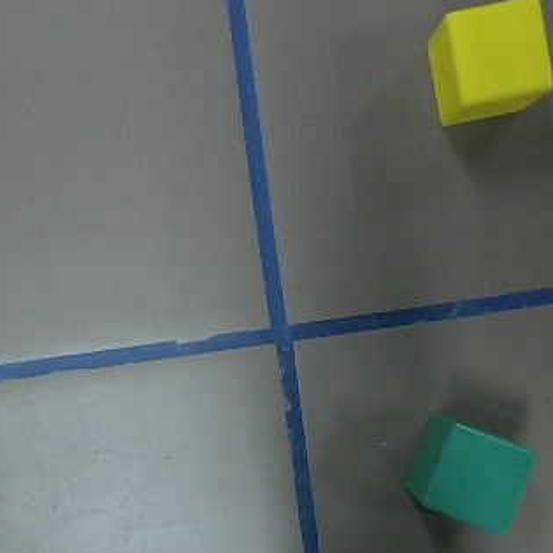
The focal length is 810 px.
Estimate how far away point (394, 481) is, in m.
0.49
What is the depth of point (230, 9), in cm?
47.3
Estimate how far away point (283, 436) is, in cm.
49.0
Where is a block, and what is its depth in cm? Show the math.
Location: (488, 50)
Endpoints: (432, 72), (549, 48)
Size in pixels = √((549 - 432)² + (72 - 48)²) = 119 px
Real size ≈ 6.2 cm
Distance from the camera = focal length · real size / size in pixels = 810 · 6.2 / 119 = 42.2 cm
